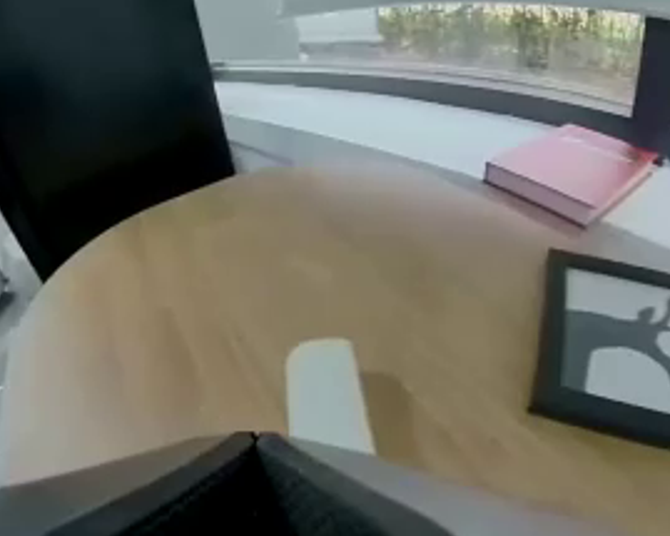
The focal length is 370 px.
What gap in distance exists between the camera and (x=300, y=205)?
0.418 metres

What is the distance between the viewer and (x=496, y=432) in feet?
0.663

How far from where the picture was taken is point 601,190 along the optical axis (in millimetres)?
459

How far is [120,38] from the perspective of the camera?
16.78 inches

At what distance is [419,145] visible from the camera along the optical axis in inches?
26.44

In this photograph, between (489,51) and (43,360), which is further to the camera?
(489,51)

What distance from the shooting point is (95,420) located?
215 mm

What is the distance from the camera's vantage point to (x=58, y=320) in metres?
0.294

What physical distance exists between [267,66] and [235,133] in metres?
0.416

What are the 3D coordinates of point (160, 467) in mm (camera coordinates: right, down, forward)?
(-41, 49, 79)

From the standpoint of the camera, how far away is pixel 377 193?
42.5 centimetres

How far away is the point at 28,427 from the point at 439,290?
0.328m

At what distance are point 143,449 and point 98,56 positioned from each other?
0.515 meters

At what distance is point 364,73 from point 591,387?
3.266ft

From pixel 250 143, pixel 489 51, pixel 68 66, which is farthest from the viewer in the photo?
pixel 250 143

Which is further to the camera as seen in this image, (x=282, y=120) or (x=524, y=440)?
(x=282, y=120)

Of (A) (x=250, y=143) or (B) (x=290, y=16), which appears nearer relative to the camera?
(B) (x=290, y=16)

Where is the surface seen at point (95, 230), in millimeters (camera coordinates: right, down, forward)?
(-383, -60, 526)

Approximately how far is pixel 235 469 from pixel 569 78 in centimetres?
95.3

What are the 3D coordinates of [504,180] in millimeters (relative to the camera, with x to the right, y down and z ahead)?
(242, -121, 520)

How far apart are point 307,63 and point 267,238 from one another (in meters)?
1.022

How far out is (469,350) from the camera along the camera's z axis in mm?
248

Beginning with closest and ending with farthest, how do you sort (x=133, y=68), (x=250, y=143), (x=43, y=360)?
1. (x=43, y=360)
2. (x=133, y=68)
3. (x=250, y=143)
